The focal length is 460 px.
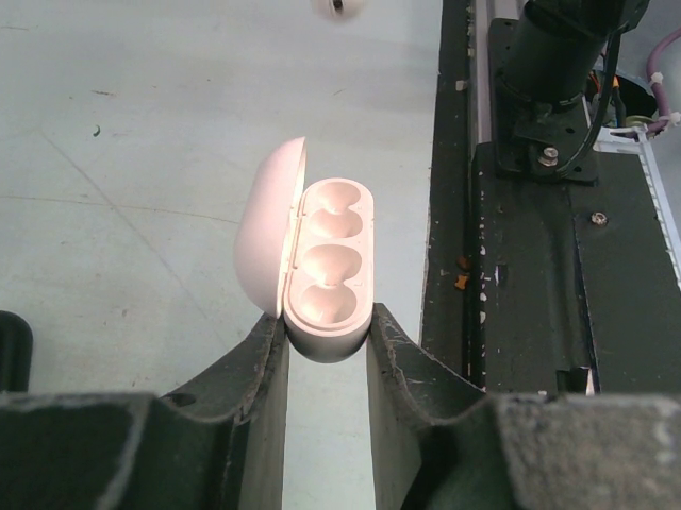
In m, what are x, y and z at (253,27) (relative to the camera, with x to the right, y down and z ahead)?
(-0.082, -0.215, 0.429)

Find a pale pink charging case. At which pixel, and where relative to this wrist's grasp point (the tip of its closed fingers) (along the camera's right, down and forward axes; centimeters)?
[332, 251], offset (0.0, -1.9, -1.7)

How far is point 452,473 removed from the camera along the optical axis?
2.00 inches

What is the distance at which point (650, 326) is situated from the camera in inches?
10.07

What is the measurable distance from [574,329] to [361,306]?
0.616ft

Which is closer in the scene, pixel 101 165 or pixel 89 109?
pixel 101 165

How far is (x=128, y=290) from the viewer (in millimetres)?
267

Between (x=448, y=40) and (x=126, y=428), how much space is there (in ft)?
1.54

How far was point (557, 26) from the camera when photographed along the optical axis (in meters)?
0.30

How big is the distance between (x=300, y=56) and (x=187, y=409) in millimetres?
391

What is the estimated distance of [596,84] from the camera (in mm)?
367

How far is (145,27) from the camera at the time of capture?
0.42 m

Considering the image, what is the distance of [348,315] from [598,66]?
375mm

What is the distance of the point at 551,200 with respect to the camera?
309 mm

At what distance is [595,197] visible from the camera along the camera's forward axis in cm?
30.9

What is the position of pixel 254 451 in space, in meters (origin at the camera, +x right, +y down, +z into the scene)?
(-0.014, 0.032, 0.073)

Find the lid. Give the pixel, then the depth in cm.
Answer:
(266, 239), 11.8 cm

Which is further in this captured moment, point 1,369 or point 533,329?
point 533,329

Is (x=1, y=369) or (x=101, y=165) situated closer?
(x=1, y=369)
